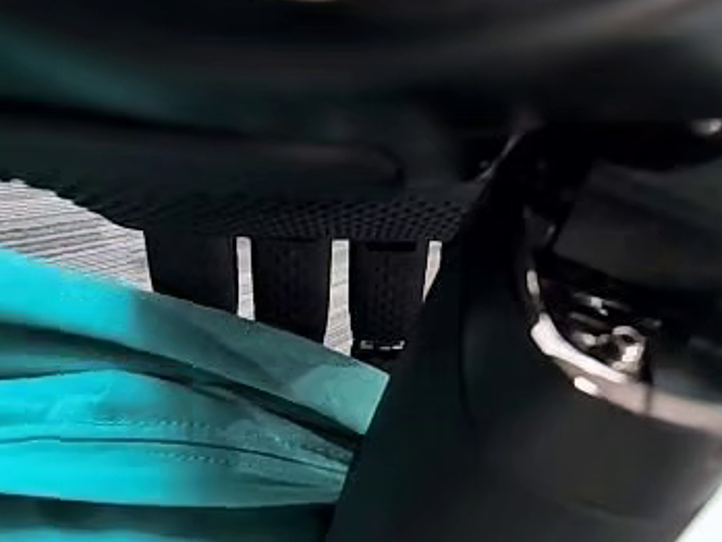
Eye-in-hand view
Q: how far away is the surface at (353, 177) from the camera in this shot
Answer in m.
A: 0.071
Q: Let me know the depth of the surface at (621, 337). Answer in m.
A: 0.068
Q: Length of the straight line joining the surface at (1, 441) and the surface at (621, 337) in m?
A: 0.099
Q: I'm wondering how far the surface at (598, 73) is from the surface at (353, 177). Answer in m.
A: 0.028
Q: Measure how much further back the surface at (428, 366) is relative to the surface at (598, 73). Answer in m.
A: 0.022
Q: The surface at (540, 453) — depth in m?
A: 0.066
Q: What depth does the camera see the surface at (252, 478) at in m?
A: 0.106
